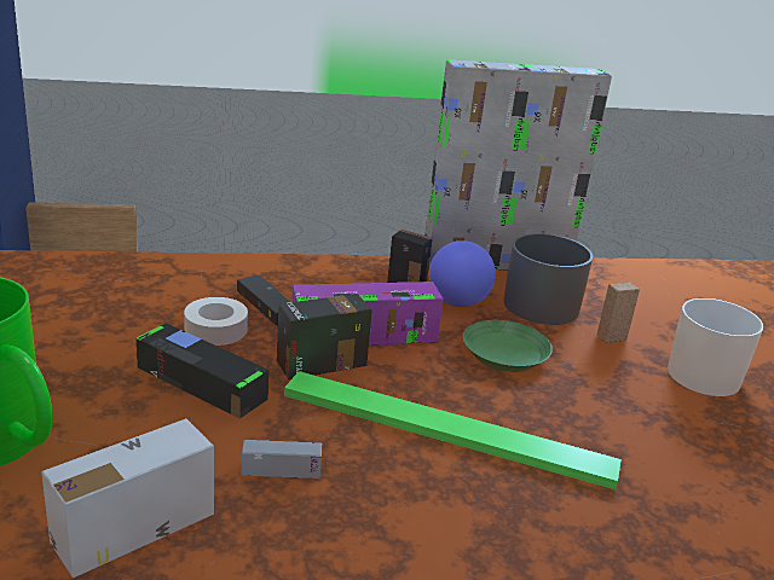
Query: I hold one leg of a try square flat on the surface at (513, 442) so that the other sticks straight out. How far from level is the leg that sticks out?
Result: About 90 degrees.
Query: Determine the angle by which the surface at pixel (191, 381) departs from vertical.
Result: About 0 degrees.
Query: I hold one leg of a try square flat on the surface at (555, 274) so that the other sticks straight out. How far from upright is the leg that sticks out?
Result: About 90 degrees.
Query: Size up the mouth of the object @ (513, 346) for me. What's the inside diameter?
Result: About 80 mm.
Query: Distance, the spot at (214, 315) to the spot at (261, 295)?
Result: About 51 mm.
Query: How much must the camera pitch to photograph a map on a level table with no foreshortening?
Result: About 63 degrees.
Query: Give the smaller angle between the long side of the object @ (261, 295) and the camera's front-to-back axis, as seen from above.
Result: About 39 degrees.
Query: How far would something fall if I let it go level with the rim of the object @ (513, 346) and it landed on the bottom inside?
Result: About 10 mm.
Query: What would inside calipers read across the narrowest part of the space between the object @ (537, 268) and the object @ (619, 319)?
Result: About 31 mm.
